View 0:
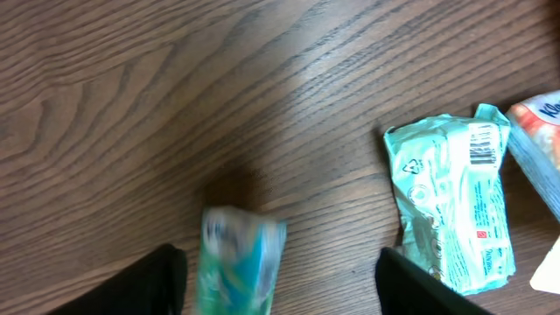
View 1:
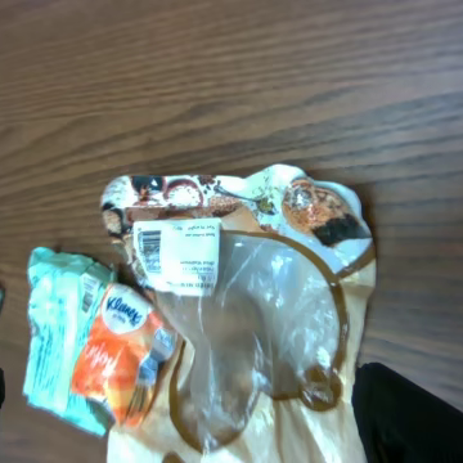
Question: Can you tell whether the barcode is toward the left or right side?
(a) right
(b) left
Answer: (b)

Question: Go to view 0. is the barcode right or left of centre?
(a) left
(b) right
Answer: (b)

